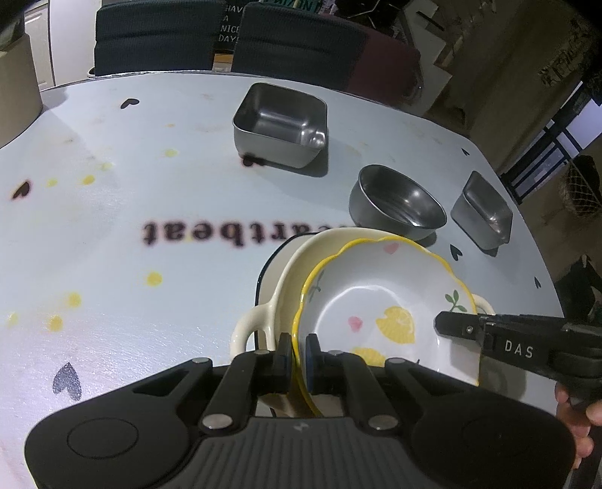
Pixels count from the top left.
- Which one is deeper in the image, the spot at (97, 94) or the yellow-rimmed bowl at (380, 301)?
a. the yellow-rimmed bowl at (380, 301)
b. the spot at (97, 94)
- b. the spot at (97, 94)
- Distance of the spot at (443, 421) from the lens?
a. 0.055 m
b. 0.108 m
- a. 0.055 m
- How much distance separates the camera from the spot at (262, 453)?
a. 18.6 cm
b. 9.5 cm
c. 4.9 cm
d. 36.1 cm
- c. 4.9 cm
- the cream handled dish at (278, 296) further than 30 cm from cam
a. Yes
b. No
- b. No
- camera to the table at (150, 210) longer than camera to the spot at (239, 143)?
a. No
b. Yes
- a. No
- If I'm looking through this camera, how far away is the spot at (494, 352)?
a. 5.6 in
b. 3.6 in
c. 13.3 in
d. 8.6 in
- a. 5.6 in
